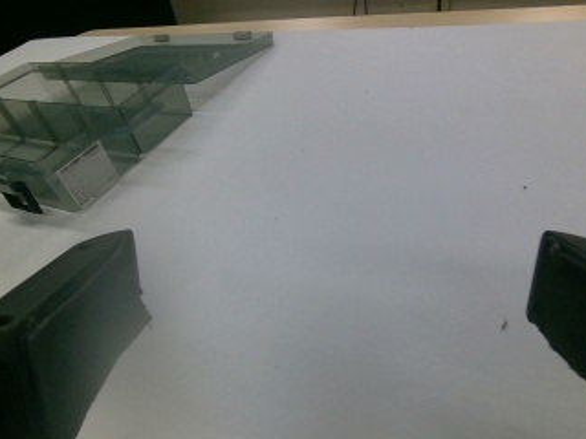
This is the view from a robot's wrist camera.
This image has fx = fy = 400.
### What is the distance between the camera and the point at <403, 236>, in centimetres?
18.4

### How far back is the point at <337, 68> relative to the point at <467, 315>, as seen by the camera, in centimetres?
18.0

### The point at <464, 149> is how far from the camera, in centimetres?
22.1

